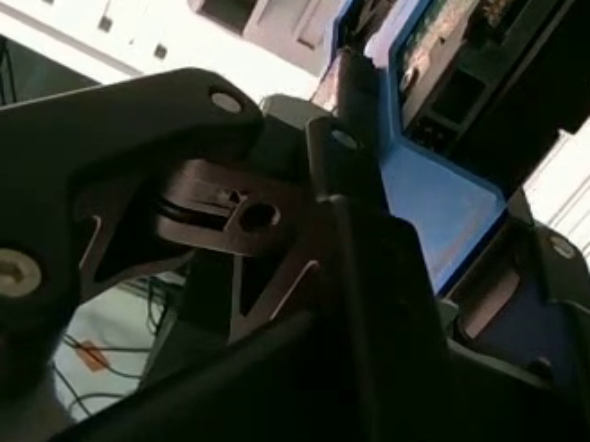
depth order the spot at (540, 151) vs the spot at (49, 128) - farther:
the spot at (540, 151)
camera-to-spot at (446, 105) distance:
0.129 m
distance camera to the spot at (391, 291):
0.085 m
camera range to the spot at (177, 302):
1.345 m
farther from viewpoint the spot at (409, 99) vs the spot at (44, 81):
the spot at (44, 81)
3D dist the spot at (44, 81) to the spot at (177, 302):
0.503 m
